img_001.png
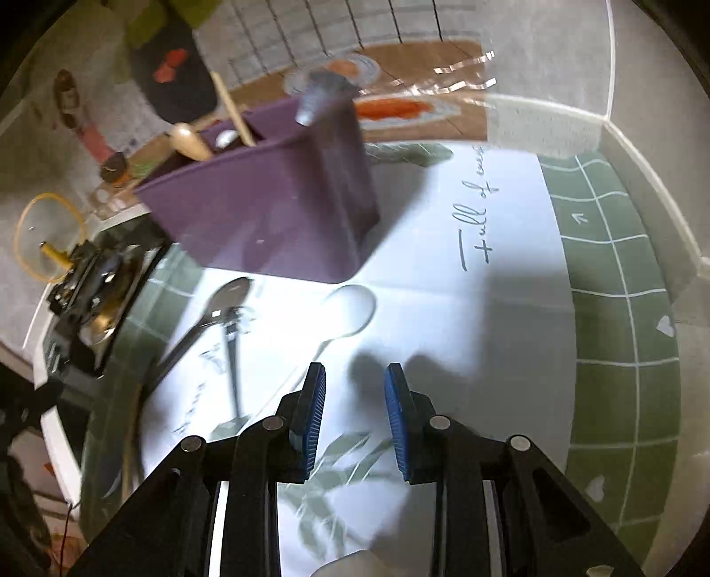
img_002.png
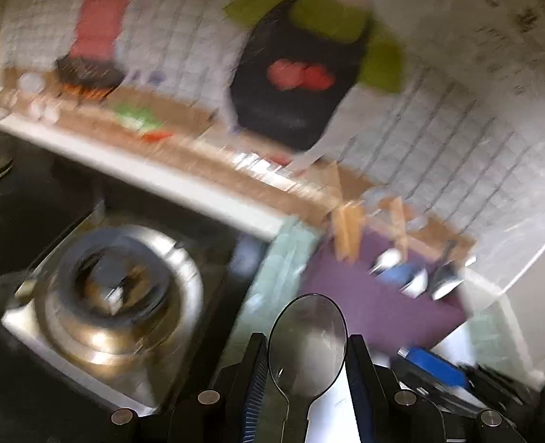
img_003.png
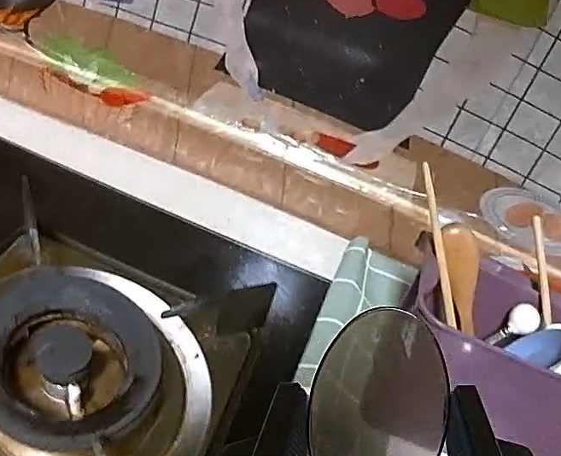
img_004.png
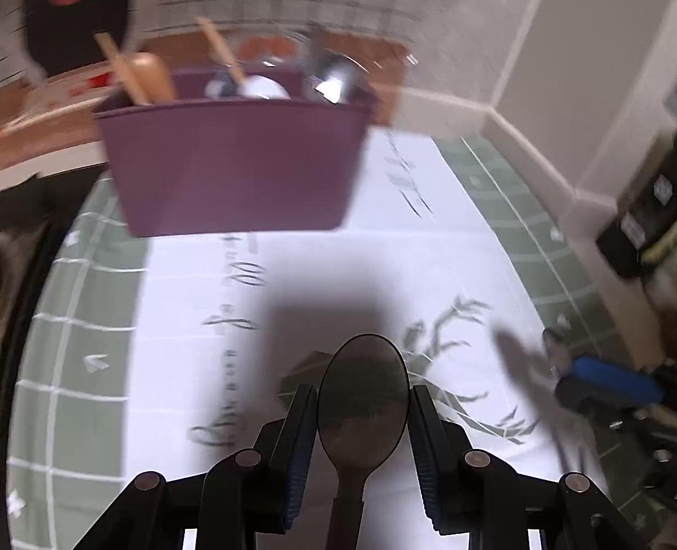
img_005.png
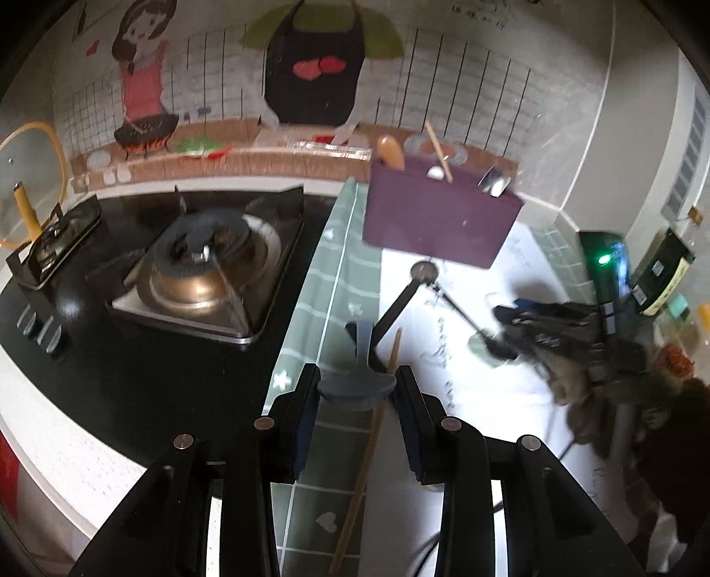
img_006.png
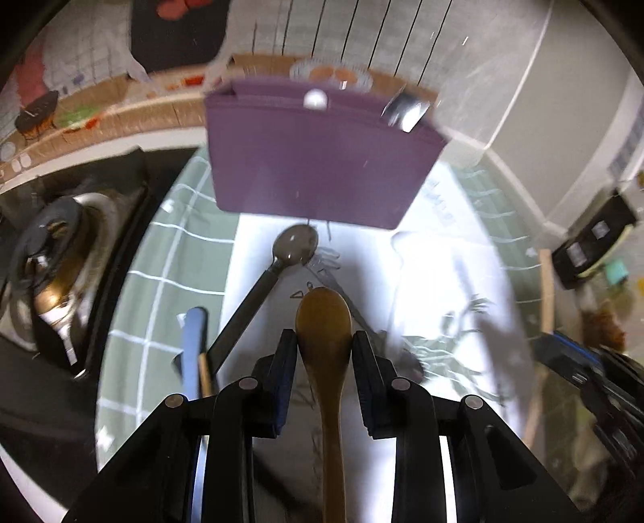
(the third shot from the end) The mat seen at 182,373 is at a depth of 174 mm.
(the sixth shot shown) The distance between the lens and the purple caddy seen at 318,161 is 170 mm.
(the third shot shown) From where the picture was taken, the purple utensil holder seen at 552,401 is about 274 mm away.
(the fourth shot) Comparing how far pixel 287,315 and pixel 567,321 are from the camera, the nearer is pixel 287,315.
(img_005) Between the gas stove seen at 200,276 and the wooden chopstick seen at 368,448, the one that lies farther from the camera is the gas stove.
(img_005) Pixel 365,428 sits 185 mm from the camera.
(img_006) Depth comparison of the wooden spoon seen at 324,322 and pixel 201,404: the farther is the wooden spoon seen at 324,322.
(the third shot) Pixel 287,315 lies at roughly 386 mm from the camera.
